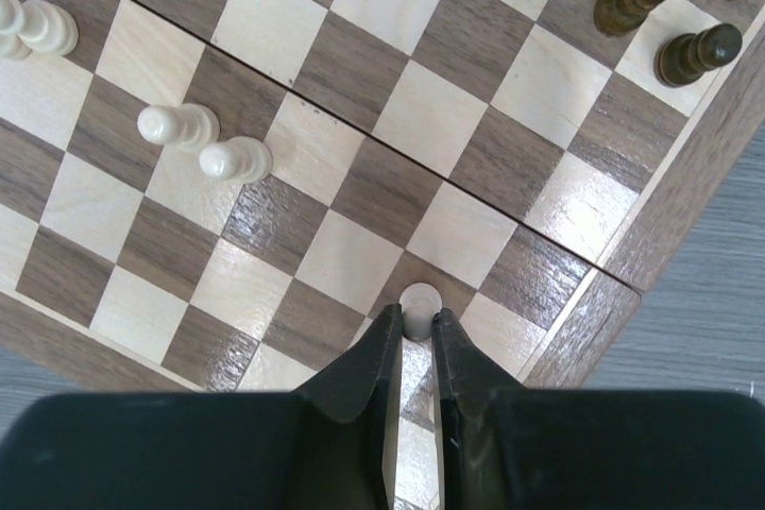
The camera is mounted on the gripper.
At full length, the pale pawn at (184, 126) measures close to 1 inch.
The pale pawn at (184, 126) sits 5 inches from the camera.
